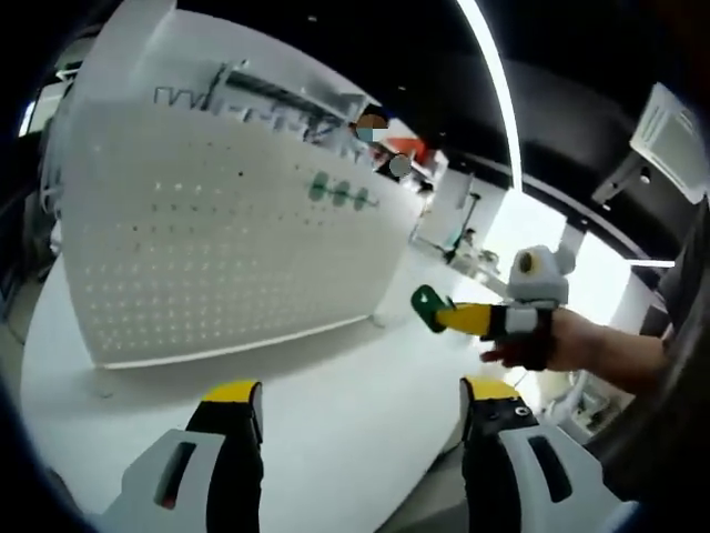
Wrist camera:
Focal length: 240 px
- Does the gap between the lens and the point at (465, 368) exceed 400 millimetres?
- Yep.
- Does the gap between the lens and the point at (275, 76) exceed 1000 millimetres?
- Yep.
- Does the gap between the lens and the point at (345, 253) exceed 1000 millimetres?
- Nope.
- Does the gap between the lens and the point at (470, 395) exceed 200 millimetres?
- Nope.
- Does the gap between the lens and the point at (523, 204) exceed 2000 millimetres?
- Yep.
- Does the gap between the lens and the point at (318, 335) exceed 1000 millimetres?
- Nope.
